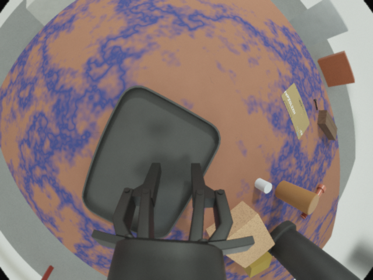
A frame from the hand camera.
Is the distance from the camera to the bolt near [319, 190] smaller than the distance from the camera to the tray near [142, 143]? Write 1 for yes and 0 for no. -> 0
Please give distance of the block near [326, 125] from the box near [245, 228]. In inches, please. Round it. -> 10 inches.
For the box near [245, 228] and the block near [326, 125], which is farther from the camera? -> The block.
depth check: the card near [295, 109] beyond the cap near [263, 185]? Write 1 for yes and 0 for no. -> 1
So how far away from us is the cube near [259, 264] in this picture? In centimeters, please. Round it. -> 15 centimeters.
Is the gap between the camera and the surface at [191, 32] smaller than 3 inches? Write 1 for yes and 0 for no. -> 0
